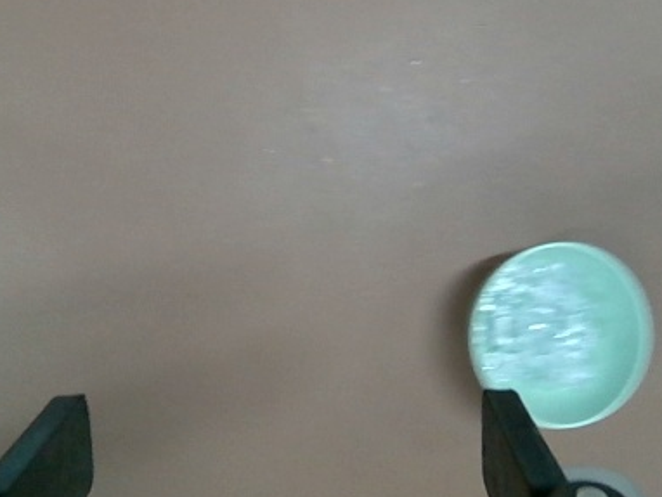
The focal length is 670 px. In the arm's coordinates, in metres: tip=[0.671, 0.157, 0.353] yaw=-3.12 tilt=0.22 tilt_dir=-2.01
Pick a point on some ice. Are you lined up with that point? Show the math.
Ice: at (553, 328)
Spot straight below the gripper: (268, 275)
Offset right in the picture: about 0.218 m
Offset up in the picture: about -0.044 m
Picture right, in the arm's axes = (cos(yaw), sin(yaw)) = (cos(-3.12), sin(-3.12)) = (-1.000, -0.022)
Picture up, in the arm's axes = (-sin(yaw), cos(yaw)) = (0.022, -1.000)
Move = offset right * picture right + offset up * picture up = 0.218 * (-1.000, -0.022) + (-0.044) * (0.022, -1.000) = (-0.219, 0.039) m
New position = tip + move = (0.671, 0.157) + (-0.219, 0.039) = (0.452, 0.196) m
Distance to move = sqrt((-0.219)^2 + 0.039^2) = 0.222 m
Lined up (within 0.02 m)? 0.222 >= 0.02, so no
